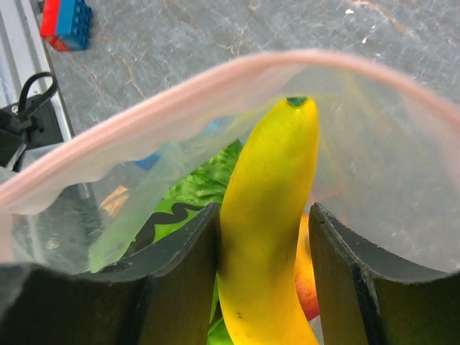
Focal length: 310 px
Q: Depth to the yellow banana located at 272,175, please.
A: Looks like 4.6 inches.
